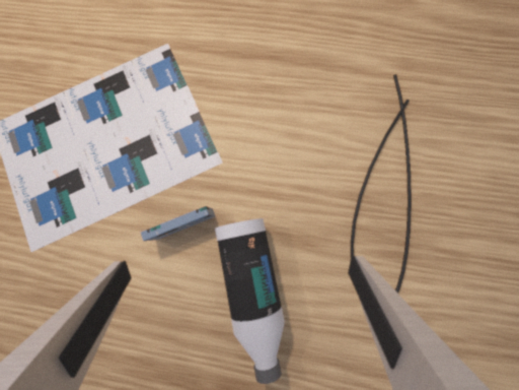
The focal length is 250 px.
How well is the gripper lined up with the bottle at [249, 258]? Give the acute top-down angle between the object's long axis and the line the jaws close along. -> Around 80 deg
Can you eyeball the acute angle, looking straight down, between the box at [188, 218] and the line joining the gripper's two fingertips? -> Around 20 deg
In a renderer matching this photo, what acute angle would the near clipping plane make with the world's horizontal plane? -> Around 9 deg
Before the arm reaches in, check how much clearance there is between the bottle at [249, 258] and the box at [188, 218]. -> Around 18 millimeters
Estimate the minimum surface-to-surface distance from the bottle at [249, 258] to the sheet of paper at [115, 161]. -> Around 86 millimeters
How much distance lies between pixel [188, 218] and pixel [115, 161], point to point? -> Around 155 millimeters
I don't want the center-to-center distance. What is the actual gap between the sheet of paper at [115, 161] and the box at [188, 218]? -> Around 49 millimeters
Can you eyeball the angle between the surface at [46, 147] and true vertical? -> Around 90 deg
